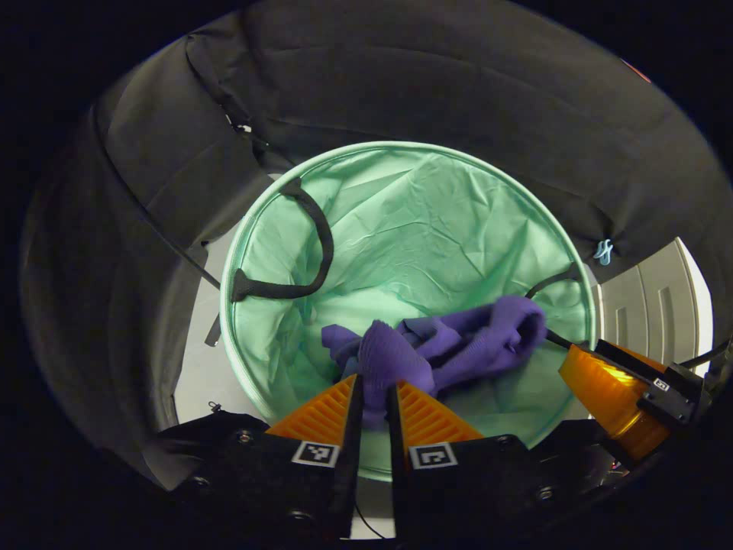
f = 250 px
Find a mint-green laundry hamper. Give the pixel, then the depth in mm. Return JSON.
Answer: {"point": [383, 149], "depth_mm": 239}
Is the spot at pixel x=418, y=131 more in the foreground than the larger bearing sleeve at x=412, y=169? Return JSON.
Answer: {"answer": null}
